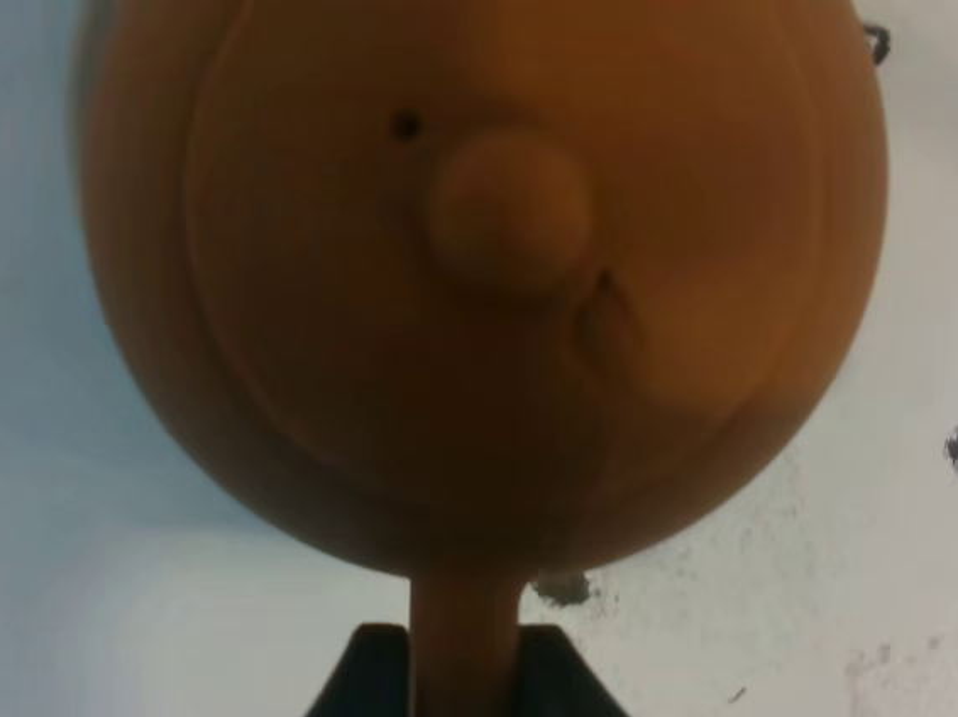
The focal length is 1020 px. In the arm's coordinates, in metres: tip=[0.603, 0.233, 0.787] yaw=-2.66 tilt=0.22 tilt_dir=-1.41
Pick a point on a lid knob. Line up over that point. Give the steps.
Lid knob: at (513, 210)
Where the gripper would land: (467, 662)
Offset right in the picture ≈ 0.002 m
Offset up in the picture ≈ 0.053 m
Picture right, in the arm's axes = (cos(yaw), sin(yaw)) = (cos(-2.66), sin(-2.66)) = (-0.886, -0.463)
Picture up, in the arm's axes = (-sin(yaw), cos(yaw)) = (0.463, -0.886)
Move = offset right × picture right + offset up × picture up = 0.002 × (-0.886, -0.463) + 0.053 × (0.463, -0.886) = (0.023, -0.048) m
Target = tip + move = (0.603, 0.233) + (0.023, -0.048) = (0.626, 0.185) m
Distance to move = √(0.023² + (-0.048)²) = 0.053 m
Lined up before the move (within 0.02 m)? 0.053 ≥ 0.02, so no
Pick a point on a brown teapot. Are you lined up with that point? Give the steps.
Brown teapot: at (481, 288)
Where the gripper would land: (467, 662)
Offset right in the picture ≈ -0.001 m
Offset up in the picture ≈ 0.047 m
Picture right, in the arm's axes = (cos(yaw), sin(yaw)) = (cos(-2.66), sin(-2.66)) = (-0.886, -0.463)
Picture up, in the arm's axes = (-sin(yaw), cos(yaw)) = (0.463, -0.886)
Move = offset right × picture right + offset up × picture up = -0.001 × (-0.886, -0.463) + 0.047 × (0.463, -0.886) = (0.023, -0.041) m
Target = tip + move = (0.603, 0.233) + (0.023, -0.041) = (0.626, 0.192) m
Distance to move = √(0.023² + (-0.041)²) = 0.047 m
Lined up (within 0.02 m)? 0.047 ≥ 0.02, so no
